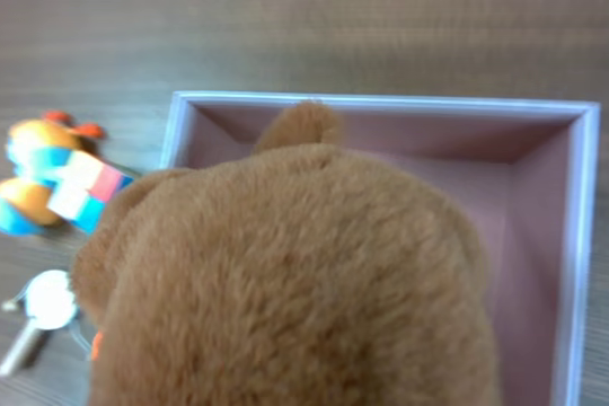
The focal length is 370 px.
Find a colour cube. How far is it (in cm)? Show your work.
Pixel: (91, 182)
Edges: (68, 219), (104, 162)
Span in the image = √((104 - 68)² + (219 - 162)²) = 67 px
Real span ≈ 5.0 cm
Depth = focal length · real span / span in the image = 370 · 5.0 / 67 = 27.6 cm
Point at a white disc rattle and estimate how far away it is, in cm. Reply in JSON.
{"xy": [51, 308], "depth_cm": 31.3}
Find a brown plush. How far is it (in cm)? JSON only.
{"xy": [279, 277], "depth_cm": 6.6}
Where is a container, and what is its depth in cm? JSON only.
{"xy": [502, 151], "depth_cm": 20.6}
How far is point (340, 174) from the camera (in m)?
0.079
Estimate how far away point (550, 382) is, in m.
0.142
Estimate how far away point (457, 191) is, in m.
0.235
